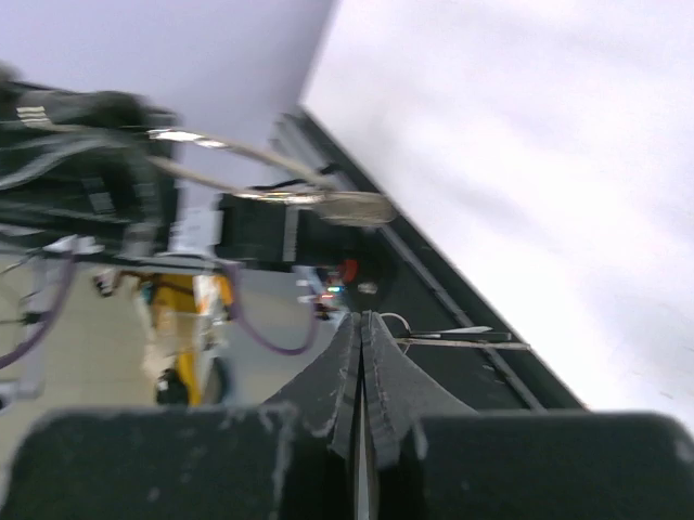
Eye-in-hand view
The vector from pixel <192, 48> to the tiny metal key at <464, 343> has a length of 53.8 cm.
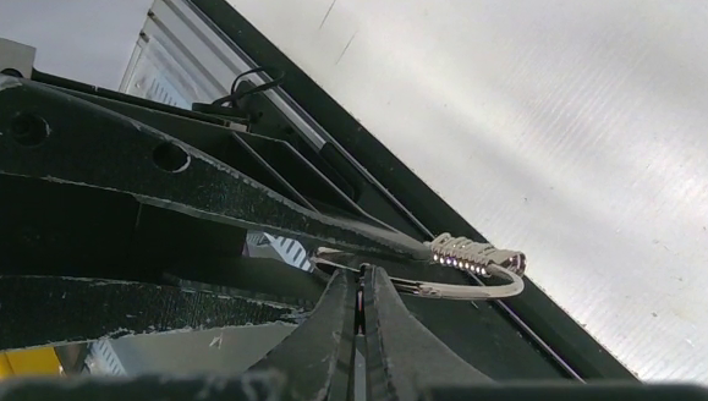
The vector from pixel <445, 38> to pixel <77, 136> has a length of 35.6 cm.
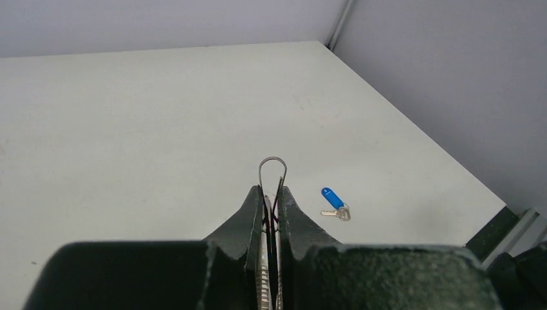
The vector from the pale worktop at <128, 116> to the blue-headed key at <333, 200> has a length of 39.8 cm.
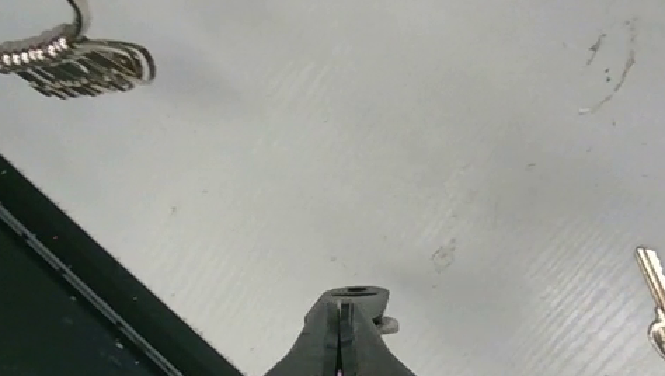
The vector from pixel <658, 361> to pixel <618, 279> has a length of 4.0 cm.
